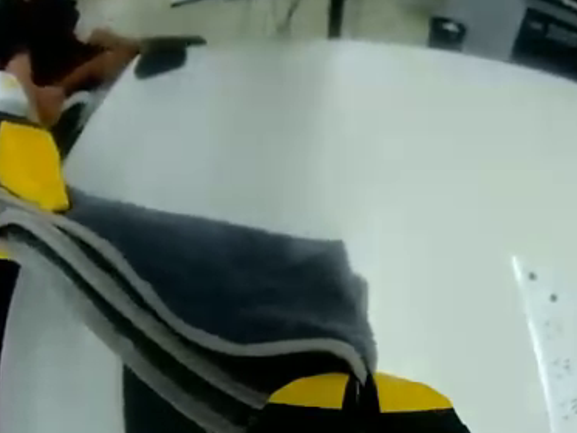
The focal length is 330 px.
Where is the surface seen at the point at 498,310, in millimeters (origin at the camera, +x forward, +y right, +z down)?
(250, 191, 88)

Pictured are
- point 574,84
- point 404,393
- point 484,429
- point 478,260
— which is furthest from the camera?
point 574,84

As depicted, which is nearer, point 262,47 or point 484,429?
point 484,429

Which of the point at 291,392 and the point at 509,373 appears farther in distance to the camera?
the point at 509,373

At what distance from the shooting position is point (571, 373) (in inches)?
7.82

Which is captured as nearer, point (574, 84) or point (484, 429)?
point (484, 429)

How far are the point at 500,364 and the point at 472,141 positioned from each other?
28.9cm

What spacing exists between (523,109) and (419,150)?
0.26m

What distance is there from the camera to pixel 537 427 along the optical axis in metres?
0.18

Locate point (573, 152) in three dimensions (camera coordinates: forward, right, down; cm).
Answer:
(36.9, 44.3, -10.9)

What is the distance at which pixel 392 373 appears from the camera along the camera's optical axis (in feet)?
0.76

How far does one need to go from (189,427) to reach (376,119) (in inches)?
15.78

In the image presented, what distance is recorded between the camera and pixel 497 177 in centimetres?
34.2

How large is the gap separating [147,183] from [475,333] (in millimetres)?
381

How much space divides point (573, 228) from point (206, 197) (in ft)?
1.44

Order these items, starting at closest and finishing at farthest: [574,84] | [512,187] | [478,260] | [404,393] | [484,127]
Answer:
[404,393]
[478,260]
[512,187]
[484,127]
[574,84]

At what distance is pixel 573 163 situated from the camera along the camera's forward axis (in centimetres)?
35.5

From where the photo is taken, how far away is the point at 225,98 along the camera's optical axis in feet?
1.48

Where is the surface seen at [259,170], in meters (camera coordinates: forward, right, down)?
(0.363, -0.033, -0.050)

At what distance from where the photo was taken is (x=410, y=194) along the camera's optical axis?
0.33 meters

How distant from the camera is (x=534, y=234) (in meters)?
0.29

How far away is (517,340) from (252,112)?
411 mm

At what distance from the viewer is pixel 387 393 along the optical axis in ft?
0.28
